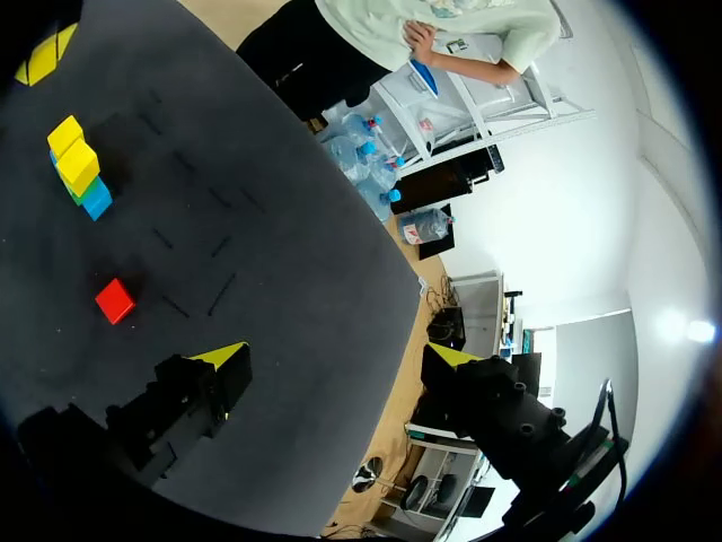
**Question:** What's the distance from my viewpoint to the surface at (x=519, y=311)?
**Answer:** 223.4 cm

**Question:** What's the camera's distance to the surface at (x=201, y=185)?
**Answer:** 23.5 cm

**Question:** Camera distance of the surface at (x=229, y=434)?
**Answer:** 20.5 cm

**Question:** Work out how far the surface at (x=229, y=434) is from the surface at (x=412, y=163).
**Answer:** 166.4 cm

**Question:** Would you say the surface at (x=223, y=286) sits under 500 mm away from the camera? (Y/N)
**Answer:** Y

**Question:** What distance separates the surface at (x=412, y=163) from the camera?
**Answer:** 148.2 cm

